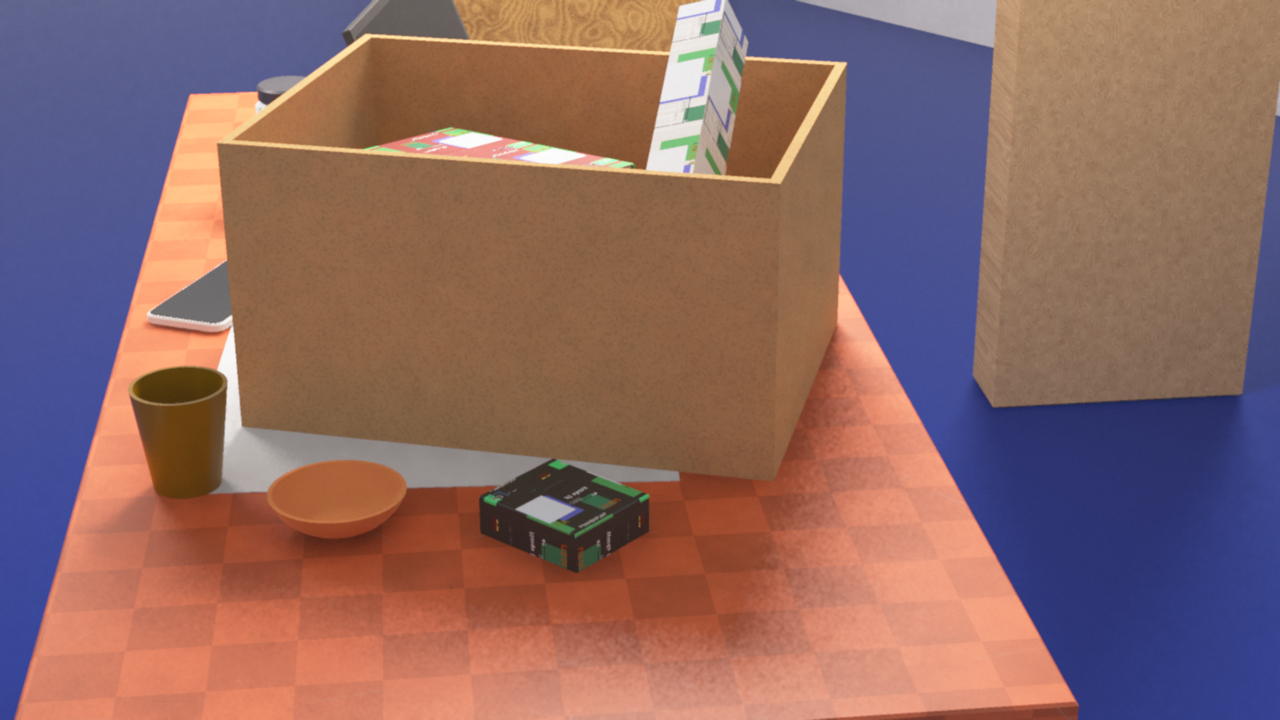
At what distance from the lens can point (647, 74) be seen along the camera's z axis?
170.1 centimetres

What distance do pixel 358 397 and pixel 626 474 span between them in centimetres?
20.6

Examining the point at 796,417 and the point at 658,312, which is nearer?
the point at 658,312

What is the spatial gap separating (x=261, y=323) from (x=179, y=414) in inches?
4.97

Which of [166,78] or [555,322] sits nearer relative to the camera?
[555,322]

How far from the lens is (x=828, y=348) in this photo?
1.705m

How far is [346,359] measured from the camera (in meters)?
1.530

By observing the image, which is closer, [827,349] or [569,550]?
[569,550]

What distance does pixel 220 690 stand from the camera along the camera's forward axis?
4.083 ft

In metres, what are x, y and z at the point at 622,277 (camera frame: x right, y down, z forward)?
(-0.012, -0.057, 1.453)

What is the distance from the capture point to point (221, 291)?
179.9 cm

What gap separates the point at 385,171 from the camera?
1464 mm

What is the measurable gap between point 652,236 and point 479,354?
0.526 ft

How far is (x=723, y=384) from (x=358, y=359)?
10.54 inches

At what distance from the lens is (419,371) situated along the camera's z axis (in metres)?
1.520

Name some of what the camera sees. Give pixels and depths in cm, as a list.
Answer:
- bowl (336, 497): 145.8 cm
- box (564, 514): 138.2 cm

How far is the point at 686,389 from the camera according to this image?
4.840 ft

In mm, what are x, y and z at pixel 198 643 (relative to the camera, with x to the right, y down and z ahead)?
(-269, 173, 1293)
